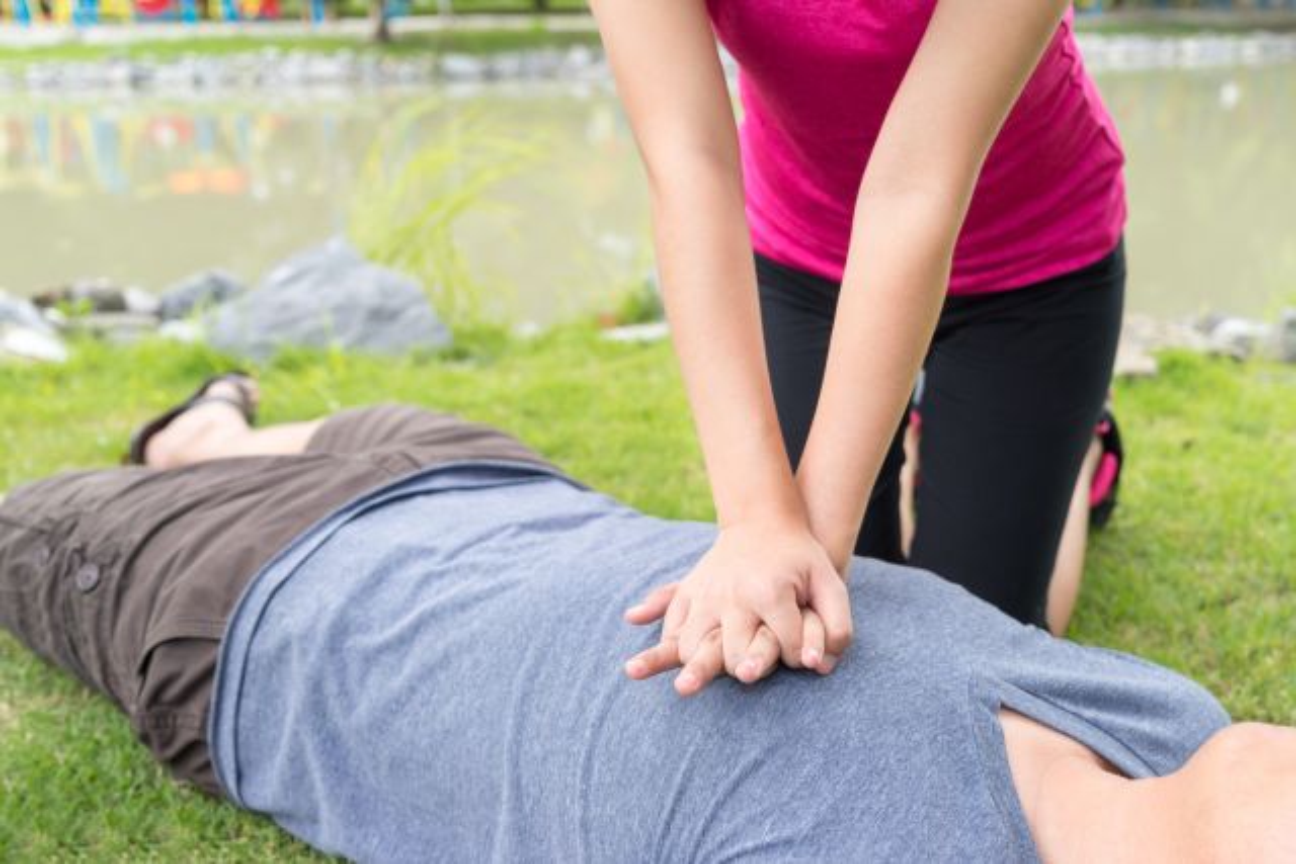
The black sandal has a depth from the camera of 292 cm.
